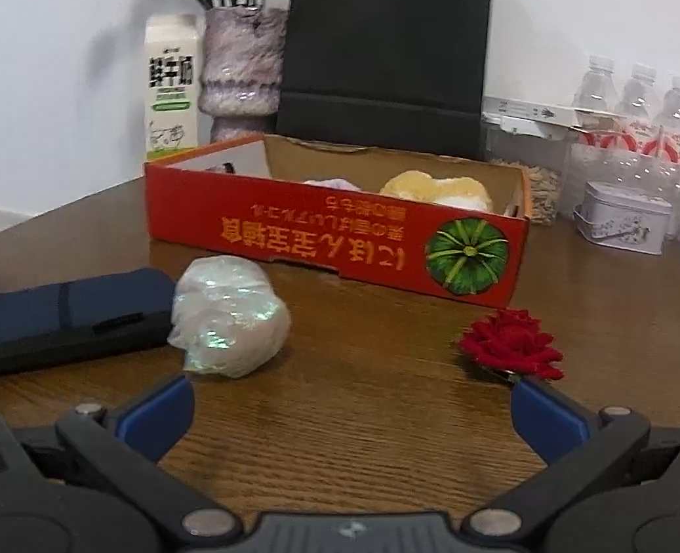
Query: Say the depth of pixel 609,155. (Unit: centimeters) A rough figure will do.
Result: 55
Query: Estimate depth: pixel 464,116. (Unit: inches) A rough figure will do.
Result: 21
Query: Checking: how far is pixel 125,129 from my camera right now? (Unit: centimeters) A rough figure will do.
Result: 81
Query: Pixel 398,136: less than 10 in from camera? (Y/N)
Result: N
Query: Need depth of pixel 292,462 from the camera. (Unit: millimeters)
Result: 200
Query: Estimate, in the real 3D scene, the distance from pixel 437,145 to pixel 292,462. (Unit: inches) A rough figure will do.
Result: 17
